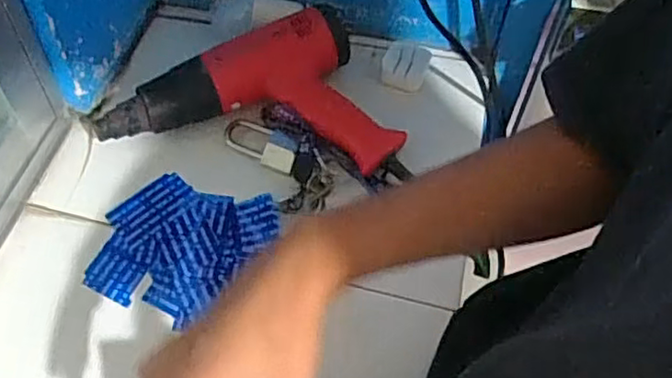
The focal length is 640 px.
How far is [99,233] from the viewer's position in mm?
580

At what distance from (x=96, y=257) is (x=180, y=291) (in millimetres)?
87

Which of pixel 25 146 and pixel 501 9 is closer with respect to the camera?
pixel 25 146

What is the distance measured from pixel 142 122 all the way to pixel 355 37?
260 mm

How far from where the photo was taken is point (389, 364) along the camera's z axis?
1.769 ft

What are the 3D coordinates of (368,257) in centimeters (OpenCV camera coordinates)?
(1.7, 3.8, 36.5)

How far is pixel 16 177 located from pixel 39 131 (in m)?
0.052

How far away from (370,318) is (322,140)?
0.179 meters

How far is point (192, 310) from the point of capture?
21.57 inches

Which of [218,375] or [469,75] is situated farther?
[469,75]

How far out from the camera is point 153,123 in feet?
2.025

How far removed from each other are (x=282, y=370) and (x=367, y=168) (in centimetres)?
30.1

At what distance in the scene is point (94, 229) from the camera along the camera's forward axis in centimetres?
58.2

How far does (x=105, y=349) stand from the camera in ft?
1.722

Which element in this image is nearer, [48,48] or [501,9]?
[48,48]

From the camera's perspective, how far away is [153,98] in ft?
1.960

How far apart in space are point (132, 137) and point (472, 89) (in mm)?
358

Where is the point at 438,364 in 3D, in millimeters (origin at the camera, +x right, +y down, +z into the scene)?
(67, 117, 445)

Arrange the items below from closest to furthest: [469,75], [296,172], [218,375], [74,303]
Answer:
1. [218,375]
2. [74,303]
3. [296,172]
4. [469,75]

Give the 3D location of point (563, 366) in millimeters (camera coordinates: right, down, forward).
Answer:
(119, 93, 360)

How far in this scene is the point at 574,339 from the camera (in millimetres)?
363

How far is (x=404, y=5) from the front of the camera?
2.274 feet

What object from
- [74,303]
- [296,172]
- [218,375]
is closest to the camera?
[218,375]
